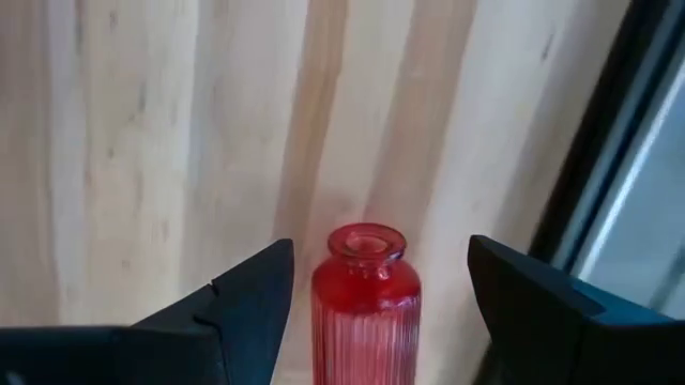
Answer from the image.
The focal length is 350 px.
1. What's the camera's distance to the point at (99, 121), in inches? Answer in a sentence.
Seen from the camera, the point at (99, 121) lies at a depth of 6 in.
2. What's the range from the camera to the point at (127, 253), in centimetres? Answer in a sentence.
The point at (127, 253) lies at roughly 17 cm from the camera.
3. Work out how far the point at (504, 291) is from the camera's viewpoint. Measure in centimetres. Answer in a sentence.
The camera sees the point at (504, 291) at a depth of 8 cm.
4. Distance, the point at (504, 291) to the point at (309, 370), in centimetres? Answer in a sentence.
The distance separating the point at (504, 291) and the point at (309, 370) is roughly 16 cm.
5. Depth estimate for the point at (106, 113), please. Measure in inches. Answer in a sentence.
Along the camera's viewing axis, the point at (106, 113) is 6 in out.
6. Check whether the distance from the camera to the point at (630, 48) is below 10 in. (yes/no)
Yes.
